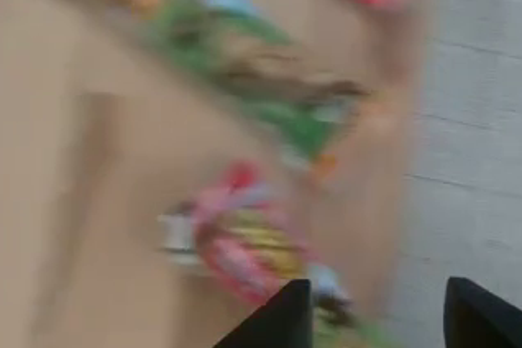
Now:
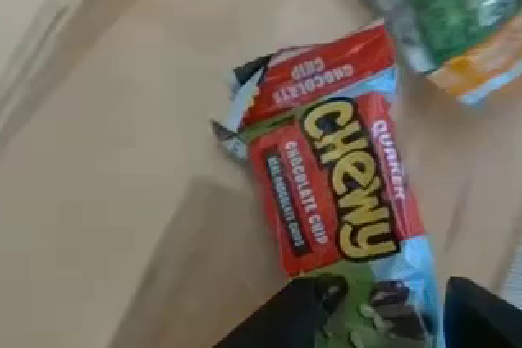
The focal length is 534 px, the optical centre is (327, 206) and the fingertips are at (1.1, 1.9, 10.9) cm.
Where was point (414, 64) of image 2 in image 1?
[293, 163]
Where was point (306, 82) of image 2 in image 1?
[221, 205]
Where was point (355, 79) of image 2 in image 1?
[249, 193]
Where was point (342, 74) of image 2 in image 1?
[241, 193]
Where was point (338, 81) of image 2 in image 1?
[240, 197]
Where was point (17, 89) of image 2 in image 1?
[52, 260]
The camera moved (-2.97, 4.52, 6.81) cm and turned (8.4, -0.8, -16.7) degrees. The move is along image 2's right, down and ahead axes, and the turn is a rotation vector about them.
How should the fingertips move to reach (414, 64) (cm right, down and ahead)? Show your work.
Match in image 1: (293, 163)
Lens distortion: small
Without the rotation = (293, 163) rotated by (-8.4, 0.8, 16.7) degrees = (303, 233)
Shift in y = 233 - 64 = 169 px
Pixels from centre = 233 - 206 = 27 px
Depth = (focal length * move down - pixels from centre * move ahead) / shift = (534 * 4.52 - 27 * 6.81) / 169 = (2413.68 - 183.87) / 169 = 2229.81 / 169 = 13.2 cm
Right of the camera = (x - centre x) * depth / focal length = (414 - 327) * 13.2 / 534 = 2.2 cm
Down from the camera = (y - centre y) * depth / focal length = (64 - 206) * 13.2 / 534 = -3.5 cm
Offset = (right, down, depth) - fingertips = (2.2, -3.5, 13.2) - (1.1, 1.9, 10.9) = (1.1, -5.4, 2.3) cm
Would the fingertips close on that exact spot? no
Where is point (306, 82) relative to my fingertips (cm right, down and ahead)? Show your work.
Match in image 1: (221, 205)
Lens distortion: small
Without the rotation = (221, 205) rotated by (-8.4, 0.8, 16.7) degrees = (221, 253)
Shift in y = 253 - 82 = 171 px
Pixels from centre = 253 - 206 = 47 px
Depth = (focal length * move down - pixels from centre * move ahead) / shift = (534 * 4.52 - 47 * 6.81) / 171 = (2413.68 - 320.07) / 171 = 2093.61 / 171 = 12.2 cm
Right of the camera = (x - centre x) * depth / focal length = (306 - 327) * 12.2 / 534 = -0.5 cm
Down from the camera = (y - centre y) * depth / focal length = (82 - 206) * 12.2 / 534 = -2.8 cm
Offset = (right, down, depth) - fingertips = (-0.5, -2.8, 12.2) - (1.1, 1.9, 10.9) = (-1.6, -4.7, 1.3) cm
Would the fingertips close on that exact spot? no
